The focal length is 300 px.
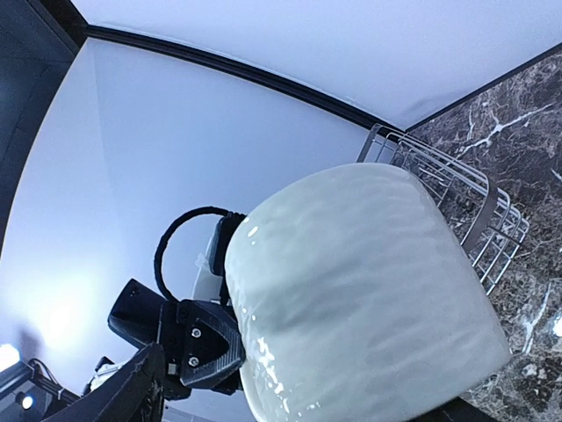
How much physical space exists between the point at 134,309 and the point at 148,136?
534mm

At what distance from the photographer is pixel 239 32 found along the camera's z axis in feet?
1.844

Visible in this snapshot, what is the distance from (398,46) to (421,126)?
21.0 cm

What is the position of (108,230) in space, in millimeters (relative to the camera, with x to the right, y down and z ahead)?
(-404, 47, 664)

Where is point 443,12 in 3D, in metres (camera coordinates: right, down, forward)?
(0.240, -0.280, 0.313)

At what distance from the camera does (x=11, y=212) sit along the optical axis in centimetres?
62.9

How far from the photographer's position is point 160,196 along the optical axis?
2.236 ft

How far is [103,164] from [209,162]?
0.277 meters

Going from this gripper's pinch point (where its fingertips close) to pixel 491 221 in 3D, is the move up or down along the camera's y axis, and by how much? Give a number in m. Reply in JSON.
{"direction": "up", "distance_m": 0.040}

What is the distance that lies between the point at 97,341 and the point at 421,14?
97.2 cm

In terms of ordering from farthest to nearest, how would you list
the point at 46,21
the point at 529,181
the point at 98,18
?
the point at 46,21 → the point at 98,18 → the point at 529,181

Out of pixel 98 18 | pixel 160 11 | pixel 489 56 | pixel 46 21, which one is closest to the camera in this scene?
pixel 489 56

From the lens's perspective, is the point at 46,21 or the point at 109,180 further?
the point at 46,21

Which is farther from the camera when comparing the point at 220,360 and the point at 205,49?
the point at 205,49

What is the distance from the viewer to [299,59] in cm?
59.5

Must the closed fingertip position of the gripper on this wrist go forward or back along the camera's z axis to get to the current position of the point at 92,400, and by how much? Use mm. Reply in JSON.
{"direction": "back", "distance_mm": 38}

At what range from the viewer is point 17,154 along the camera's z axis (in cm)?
222.8

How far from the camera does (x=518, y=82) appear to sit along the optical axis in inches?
11.77

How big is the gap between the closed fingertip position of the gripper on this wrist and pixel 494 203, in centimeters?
21.3

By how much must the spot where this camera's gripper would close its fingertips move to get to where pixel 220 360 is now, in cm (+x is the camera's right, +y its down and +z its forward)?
(-3.2, 4.0, 7.4)

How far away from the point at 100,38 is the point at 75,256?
614mm

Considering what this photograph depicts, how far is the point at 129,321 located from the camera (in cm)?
25.7

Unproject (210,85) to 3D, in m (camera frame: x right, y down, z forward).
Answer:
(-0.158, -0.318, 0.705)

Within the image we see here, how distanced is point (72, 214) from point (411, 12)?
836 millimetres

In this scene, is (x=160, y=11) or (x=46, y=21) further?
(x=46, y=21)

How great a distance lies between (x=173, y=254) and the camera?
2.226ft

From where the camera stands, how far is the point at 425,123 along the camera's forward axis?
0.568 meters
